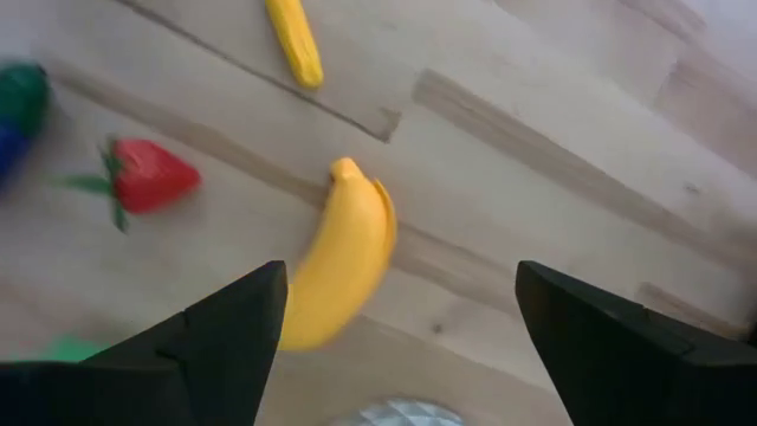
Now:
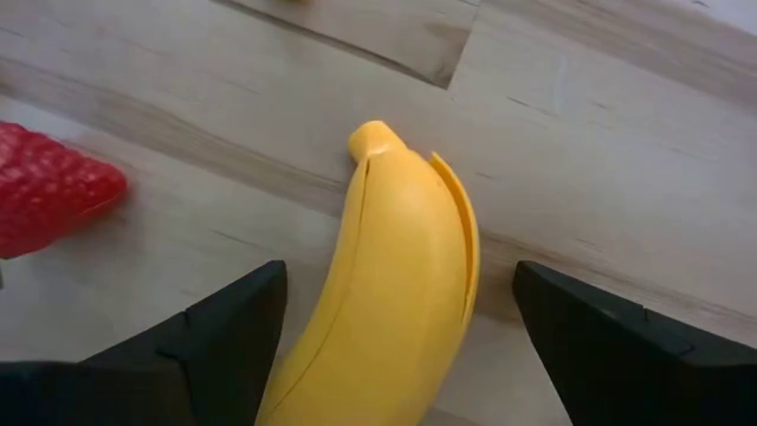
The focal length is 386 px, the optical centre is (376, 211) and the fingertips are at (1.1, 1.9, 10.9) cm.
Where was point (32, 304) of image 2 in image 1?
[140, 247]
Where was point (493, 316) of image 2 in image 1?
[403, 269]
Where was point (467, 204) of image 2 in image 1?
[393, 208]
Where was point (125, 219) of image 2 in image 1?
[197, 199]
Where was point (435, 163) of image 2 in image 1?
[376, 185]
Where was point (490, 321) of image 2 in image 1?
[401, 272]
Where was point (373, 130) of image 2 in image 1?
[345, 163]
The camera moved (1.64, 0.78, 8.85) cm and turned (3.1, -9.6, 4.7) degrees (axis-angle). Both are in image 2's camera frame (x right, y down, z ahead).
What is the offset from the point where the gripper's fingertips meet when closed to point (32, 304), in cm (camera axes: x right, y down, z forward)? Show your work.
Match in image 1: (140, 247)
Lens distortion: small
Corrected for the turn = (140, 247) rotated by (-3.1, 9.6, -4.7) degrees = (224, 280)
Shift in x = 224 - 32 = 192 px
Pixels from centre = 224 - 376 = -152 px
Depth = (focal length · move right - pixels from centre · move ahead) / shift = (386 · 1.64 - (-152) · 8.85) / 192 = (633.04 - (-1345.2)) / 192 = 1978.24 / 192 = 10.3 cm
Right of the camera = (x - centre x) · depth / focal length = (32 - 376) · 10.3 / 386 = -9.2 cm
Down from the camera = (y - centre y) · depth / focal length = (304 - 211) · 10.3 / 386 = 2.5 cm
From the fingertips = (right, down, depth) - fingertips = (-9.2, 2.5, 10.3) - (1.1, 1.9, 10.9) = (-10.3, 0.6, -0.6) cm
Between the fingers? no
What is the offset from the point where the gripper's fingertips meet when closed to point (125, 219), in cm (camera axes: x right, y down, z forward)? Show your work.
Match in image 1: (197, 199)
Lens distortion: small
Corrected for the turn = (197, 199) rotated by (-3.1, 9.6, -4.7) degrees = (271, 231)
Shift in x = 271 - 125 = 146 px
Pixels from centre = 271 - 376 = -105 px
Depth = (focal length · move right - pixels from centre · move ahead) / shift = (386 · 1.64 - (-105) · 8.85) / 146 = (633.04 - (-929.25)) / 146 = 1562.29 / 146 = 10.7 cm
Right of the camera = (x - centre x) · depth / focal length = (125 - 376) · 10.7 / 386 = -7.0 cm
Down from the camera = (y - centre y) · depth / focal length = (219 - 211) · 10.7 / 386 = 0.2 cm
From the fingertips = (right, down, depth) - fingertips = (-7.0, 0.2, 10.7) - (1.1, 1.9, 10.9) = (-8.1, -1.7, -0.2) cm
Between the fingers? no
